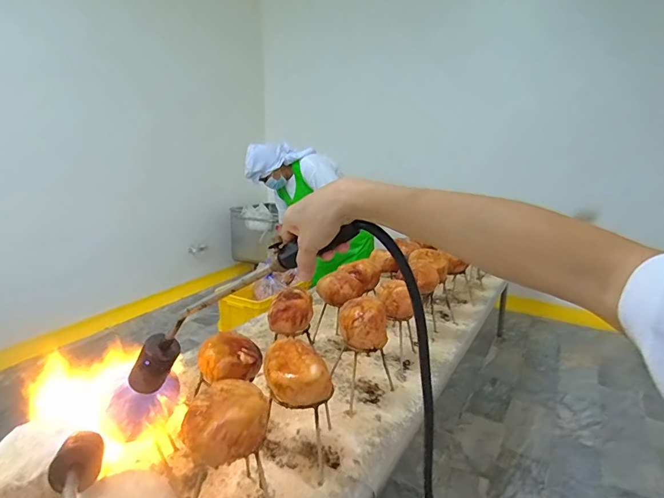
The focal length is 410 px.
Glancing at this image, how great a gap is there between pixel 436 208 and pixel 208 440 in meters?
0.464

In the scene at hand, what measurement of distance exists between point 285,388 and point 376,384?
1.378ft

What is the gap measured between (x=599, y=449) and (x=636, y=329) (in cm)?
236.6

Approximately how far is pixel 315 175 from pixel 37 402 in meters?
1.798

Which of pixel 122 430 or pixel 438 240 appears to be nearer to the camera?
pixel 438 240

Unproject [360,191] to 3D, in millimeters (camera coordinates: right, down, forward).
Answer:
(25, -49, 352)

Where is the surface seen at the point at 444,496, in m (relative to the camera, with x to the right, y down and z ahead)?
(0.461, 1.009, 1.684)

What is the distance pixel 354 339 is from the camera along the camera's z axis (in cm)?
94.0

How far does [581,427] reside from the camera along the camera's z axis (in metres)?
2.220

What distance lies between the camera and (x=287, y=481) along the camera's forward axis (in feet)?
2.484

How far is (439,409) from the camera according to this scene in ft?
7.355

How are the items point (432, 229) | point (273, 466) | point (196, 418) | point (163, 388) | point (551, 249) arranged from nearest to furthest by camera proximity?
point (551, 249) < point (432, 229) < point (196, 418) < point (163, 388) < point (273, 466)

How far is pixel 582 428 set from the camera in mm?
2219

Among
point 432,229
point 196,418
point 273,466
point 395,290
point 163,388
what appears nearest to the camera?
point 432,229

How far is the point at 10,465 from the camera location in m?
0.512

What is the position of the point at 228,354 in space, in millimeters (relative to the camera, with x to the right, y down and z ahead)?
(-206, 210, 819)

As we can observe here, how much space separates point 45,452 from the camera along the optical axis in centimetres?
54.7

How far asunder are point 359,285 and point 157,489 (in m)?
0.794

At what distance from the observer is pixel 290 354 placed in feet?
2.603

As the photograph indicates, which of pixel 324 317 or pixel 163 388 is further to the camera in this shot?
pixel 324 317

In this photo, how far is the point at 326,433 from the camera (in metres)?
0.915

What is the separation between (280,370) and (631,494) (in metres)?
1.951

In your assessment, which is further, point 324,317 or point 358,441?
point 324,317
